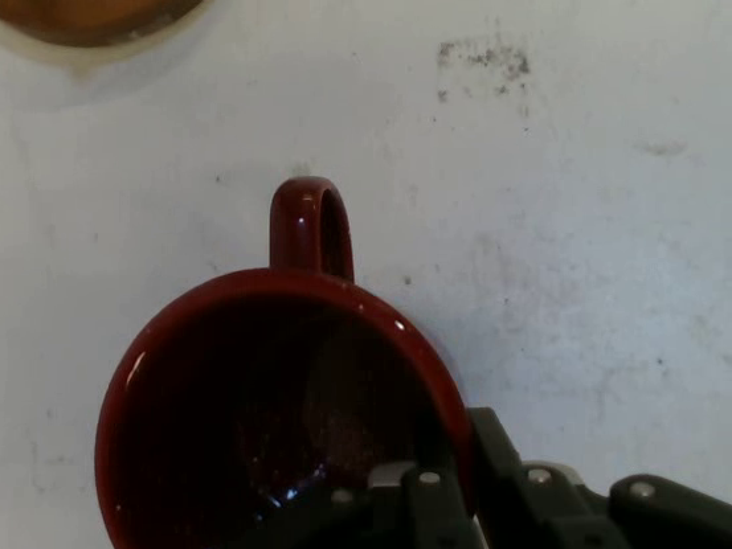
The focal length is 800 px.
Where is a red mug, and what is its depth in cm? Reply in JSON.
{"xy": [278, 382], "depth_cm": 24.6}
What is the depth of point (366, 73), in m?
0.313
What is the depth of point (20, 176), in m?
0.338
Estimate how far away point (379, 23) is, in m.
0.316
